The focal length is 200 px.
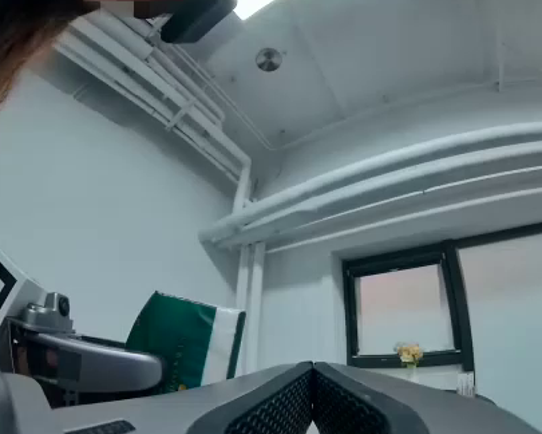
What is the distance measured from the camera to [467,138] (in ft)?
2.42

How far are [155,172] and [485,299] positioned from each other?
2.83 m

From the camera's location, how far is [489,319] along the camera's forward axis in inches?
29.90

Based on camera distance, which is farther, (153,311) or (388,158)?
(388,158)

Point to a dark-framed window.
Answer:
(513, 308)

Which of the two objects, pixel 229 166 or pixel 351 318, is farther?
pixel 229 166

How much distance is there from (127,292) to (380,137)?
7.859 ft

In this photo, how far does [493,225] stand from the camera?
0.93 metres

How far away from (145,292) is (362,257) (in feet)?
5.85

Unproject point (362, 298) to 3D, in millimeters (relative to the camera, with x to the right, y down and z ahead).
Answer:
(751, 664, 1468)

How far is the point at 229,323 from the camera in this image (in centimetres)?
14.1

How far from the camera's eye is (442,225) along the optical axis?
107.0 centimetres

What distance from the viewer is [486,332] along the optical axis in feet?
2.39

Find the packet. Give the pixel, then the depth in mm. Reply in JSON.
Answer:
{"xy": [188, 334], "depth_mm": 134}

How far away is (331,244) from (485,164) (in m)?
1.22

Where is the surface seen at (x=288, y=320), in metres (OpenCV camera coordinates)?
(0.120, 0.839, 1.497)

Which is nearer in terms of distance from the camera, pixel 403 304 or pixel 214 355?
pixel 214 355

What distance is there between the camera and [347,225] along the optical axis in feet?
5.12

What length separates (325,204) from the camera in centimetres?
137.5
